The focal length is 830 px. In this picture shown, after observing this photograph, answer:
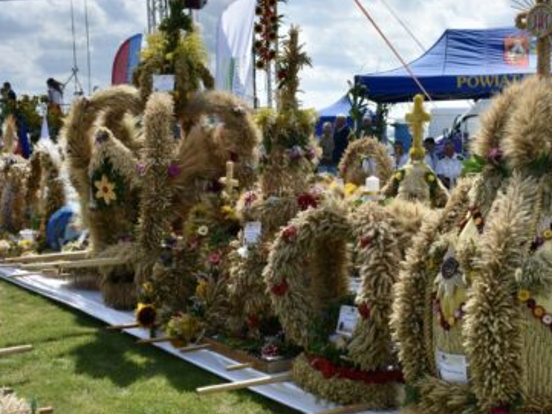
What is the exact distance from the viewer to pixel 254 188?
7.33m

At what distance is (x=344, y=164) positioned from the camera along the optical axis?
9.09 metres

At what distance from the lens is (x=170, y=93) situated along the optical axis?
8.87 m

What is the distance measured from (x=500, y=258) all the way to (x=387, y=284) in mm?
1316

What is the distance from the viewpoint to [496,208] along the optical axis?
424 centimetres

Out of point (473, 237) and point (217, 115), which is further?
point (217, 115)

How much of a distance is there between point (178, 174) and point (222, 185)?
0.44 m

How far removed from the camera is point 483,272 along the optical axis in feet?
13.4

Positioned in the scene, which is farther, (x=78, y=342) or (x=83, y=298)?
(x=83, y=298)

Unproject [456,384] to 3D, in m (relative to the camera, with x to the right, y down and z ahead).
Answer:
(0.97, 0.95, 4.36)

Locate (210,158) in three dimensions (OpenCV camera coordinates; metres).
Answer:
(-0.65, -0.49, 8.37)

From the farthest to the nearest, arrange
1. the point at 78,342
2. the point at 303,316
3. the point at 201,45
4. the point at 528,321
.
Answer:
1. the point at 201,45
2. the point at 78,342
3. the point at 303,316
4. the point at 528,321

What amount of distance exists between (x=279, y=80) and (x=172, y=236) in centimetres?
206

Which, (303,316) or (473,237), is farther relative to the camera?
(303,316)

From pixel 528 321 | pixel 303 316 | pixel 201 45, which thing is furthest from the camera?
pixel 201 45

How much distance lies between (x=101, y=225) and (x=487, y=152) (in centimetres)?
547

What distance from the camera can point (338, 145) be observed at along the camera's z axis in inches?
653

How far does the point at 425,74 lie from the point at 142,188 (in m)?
9.54

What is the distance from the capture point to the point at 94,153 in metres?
8.81

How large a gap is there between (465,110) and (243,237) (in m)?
16.0

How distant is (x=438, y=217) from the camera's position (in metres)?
4.72

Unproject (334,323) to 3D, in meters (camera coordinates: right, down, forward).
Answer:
(0.41, 0.82, 5.83)

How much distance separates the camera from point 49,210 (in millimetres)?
11943
